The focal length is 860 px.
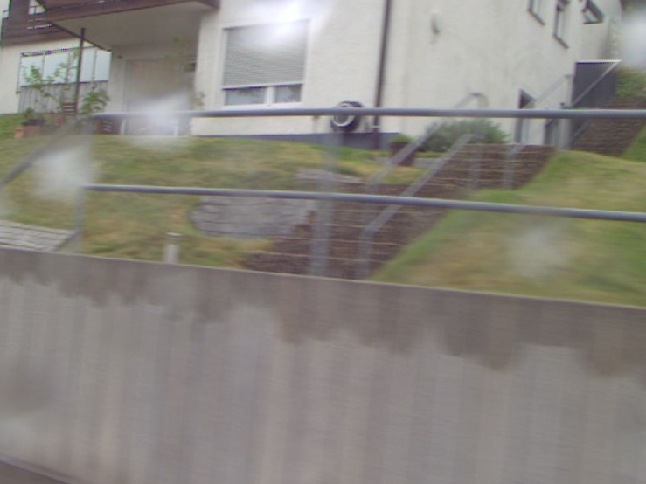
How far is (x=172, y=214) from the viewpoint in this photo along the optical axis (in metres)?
8.69

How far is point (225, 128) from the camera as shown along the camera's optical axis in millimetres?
15799

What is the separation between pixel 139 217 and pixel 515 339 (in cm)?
525

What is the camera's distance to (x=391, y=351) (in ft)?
14.6

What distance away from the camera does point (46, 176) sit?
10.4 metres

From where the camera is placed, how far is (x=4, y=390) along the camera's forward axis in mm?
5746

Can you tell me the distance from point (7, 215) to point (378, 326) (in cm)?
585

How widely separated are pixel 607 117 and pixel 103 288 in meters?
3.10

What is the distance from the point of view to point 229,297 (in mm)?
4945

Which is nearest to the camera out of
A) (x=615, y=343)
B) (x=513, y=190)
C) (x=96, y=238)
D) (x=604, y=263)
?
(x=615, y=343)

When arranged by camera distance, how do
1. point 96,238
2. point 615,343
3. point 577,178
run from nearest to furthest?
1. point 615,343
2. point 96,238
3. point 577,178

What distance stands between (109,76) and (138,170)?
9717 mm

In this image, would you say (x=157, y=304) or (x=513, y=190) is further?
(x=513, y=190)

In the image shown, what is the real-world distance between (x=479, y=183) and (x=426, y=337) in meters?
5.92

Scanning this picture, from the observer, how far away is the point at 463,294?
5.01 metres

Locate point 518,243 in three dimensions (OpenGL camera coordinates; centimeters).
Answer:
(151, -2, -681)

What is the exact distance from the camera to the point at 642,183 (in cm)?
966

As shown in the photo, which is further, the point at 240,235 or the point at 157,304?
the point at 240,235

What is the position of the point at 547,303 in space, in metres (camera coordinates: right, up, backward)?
(1.20, -0.32, -4.69)

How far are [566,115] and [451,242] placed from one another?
2.79 metres

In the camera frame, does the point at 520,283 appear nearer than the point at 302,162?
Yes

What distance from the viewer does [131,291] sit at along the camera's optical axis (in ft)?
17.4

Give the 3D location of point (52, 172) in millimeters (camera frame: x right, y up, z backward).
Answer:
(-3341, 824, -10561)
